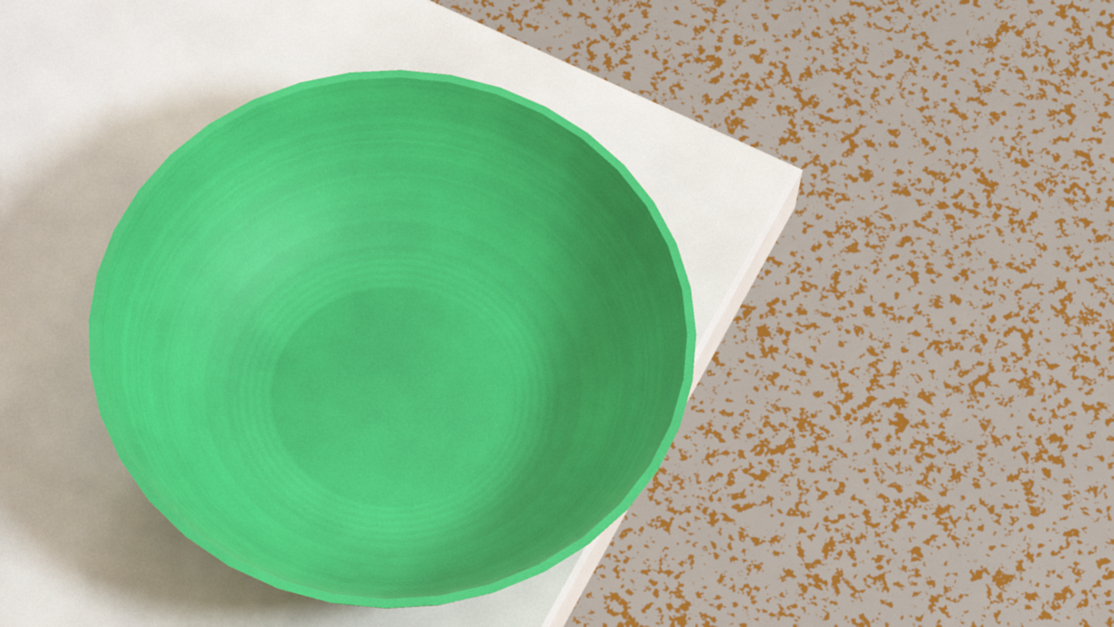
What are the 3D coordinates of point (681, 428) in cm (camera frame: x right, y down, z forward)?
(7.6, 7.0, 211.8)

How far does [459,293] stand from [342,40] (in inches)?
4.37

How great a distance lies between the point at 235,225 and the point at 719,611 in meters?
0.954

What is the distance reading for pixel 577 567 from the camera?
1.125 metres

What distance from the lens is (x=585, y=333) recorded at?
1149mm

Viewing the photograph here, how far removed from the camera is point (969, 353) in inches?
84.68

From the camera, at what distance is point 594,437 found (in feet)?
3.700

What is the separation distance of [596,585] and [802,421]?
0.556ft

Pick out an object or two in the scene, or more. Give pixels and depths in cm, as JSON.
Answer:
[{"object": "bowl", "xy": [392, 339], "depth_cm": 115.6}]

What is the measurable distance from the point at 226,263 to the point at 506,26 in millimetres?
1114

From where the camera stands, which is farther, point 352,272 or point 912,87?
point 912,87

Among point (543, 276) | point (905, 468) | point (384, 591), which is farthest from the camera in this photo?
point (905, 468)

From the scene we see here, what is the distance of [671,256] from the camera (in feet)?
3.677

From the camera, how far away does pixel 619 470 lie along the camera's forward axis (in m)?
1.107

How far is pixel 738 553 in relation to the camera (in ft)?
6.824

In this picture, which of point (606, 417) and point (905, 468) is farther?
point (905, 468)

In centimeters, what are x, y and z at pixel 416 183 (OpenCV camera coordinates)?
(-4.7, -4.4, 116.7)

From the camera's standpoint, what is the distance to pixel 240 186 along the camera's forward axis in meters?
1.152
